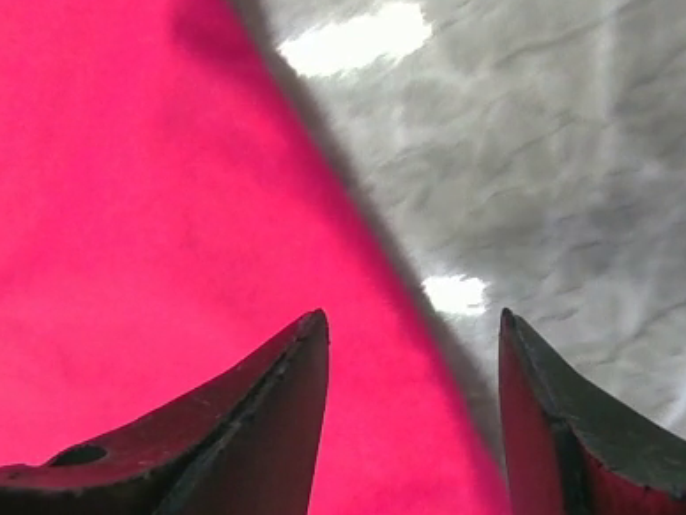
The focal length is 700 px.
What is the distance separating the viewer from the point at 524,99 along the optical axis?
15.2cm

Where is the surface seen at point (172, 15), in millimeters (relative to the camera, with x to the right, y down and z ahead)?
(-40, -58, 170)

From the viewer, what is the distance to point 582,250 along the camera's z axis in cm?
15.8

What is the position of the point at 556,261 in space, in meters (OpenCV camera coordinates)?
(0.051, 0.001, 0.162)

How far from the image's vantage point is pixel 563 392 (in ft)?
0.314

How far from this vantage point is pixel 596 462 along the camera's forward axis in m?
0.069

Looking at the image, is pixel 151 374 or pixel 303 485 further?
pixel 151 374

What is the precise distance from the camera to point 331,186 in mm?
177

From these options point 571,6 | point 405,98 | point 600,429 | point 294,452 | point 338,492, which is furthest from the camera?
point 338,492

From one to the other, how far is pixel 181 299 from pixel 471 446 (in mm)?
91

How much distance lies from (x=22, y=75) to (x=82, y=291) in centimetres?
6.3

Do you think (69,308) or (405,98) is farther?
(69,308)

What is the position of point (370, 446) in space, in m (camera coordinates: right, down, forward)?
(0.008, 0.054, 0.199)

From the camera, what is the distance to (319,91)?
0.560 feet

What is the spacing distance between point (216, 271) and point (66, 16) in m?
0.074

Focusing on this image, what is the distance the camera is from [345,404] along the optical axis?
19.7 centimetres

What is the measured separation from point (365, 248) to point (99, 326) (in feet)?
0.300

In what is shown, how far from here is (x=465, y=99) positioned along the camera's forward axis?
0.157 metres

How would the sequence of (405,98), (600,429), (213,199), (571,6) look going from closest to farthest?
(600,429)
(571,6)
(405,98)
(213,199)

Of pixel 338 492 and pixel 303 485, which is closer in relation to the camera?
pixel 303 485

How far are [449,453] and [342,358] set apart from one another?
0.131 feet

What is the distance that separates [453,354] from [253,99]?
82 mm

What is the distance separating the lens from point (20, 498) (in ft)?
0.151
